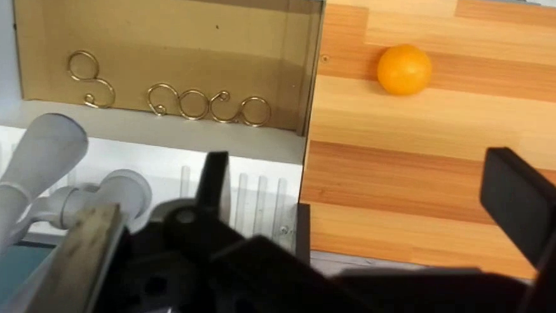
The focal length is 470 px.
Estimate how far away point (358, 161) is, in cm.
45.9
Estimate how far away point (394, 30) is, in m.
0.42
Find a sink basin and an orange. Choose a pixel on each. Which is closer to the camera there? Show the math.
Sink basin: at (161, 26), depth: about 50.5 cm
Orange: at (403, 70), depth: about 41.1 cm
Depths: 41.1 < 50.5
Closer to the camera: orange
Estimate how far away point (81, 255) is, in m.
0.10
